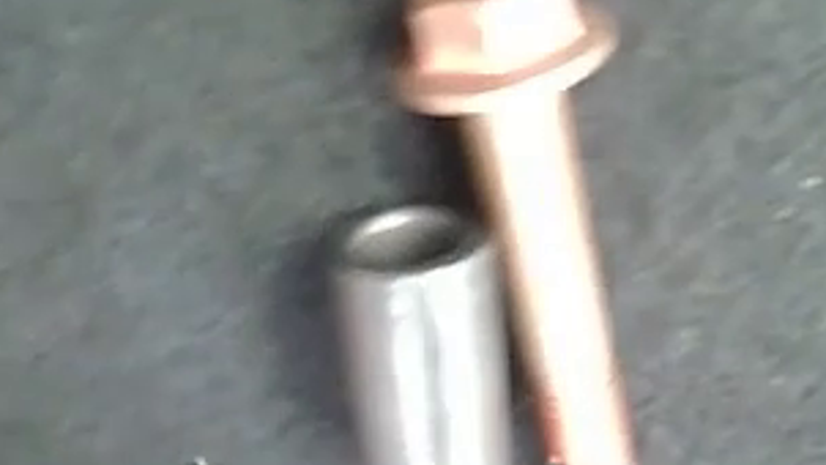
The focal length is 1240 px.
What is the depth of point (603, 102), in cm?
14.8
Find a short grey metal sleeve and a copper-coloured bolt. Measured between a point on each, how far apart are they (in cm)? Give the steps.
Short grey metal sleeve: at (425, 376), depth ≈ 15.4 cm
Copper-coloured bolt: at (518, 129), depth ≈ 14.1 cm
Gap across the image ≈ 3.0 cm
Depth gap = 15.4 - 14.1 = 1.3 cm
Total distance = √(gap across the image² + depth gap²) = √(3.0² + 1.3²) = 3.3 cm
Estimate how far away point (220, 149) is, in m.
0.15
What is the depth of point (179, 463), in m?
0.17
